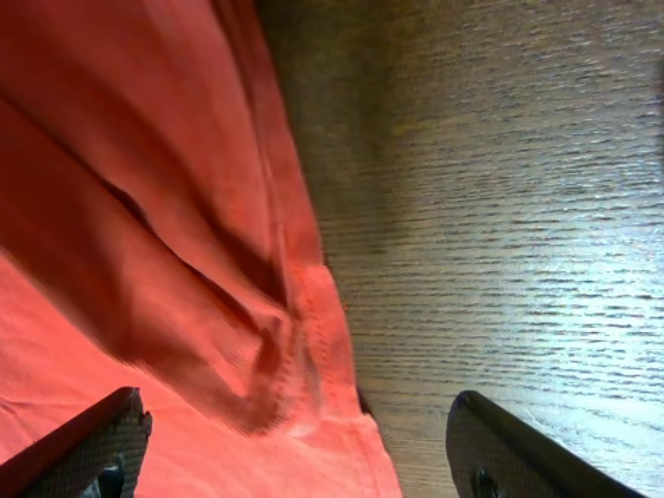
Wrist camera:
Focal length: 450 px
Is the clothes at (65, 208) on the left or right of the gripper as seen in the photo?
Left, I think.
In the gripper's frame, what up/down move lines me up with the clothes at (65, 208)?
It's 1.1in up in the gripper's frame.
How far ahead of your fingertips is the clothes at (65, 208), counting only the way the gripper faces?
Roughly 2.0in ahead of the tips.
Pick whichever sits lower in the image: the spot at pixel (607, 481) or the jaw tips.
In the image, the spot at pixel (607, 481) appears lower than the jaw tips.
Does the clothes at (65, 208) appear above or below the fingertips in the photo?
In the photo, the clothes at (65, 208) is above the fingertips.
